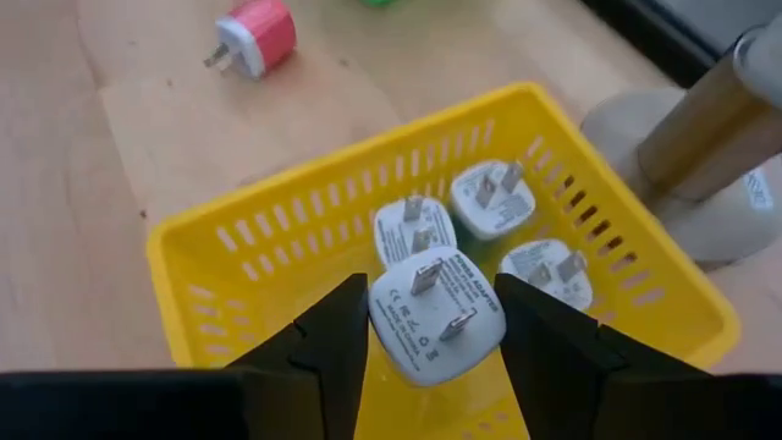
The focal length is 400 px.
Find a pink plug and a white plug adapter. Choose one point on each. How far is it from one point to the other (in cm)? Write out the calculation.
Pink plug: at (255, 36), depth ≈ 20.7 cm
White plug adapter: at (436, 313), depth ≈ 9.6 cm
Difference across the image ≈ 14.5 cm
Depth difference = 20.7 − 9.6 = 11.1 cm
Total distance = √(difference across the image² + depth difference²) = √(14.5² + 11.1²) = 18.3 cm
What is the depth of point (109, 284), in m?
0.174
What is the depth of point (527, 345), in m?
0.084
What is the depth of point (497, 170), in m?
0.160
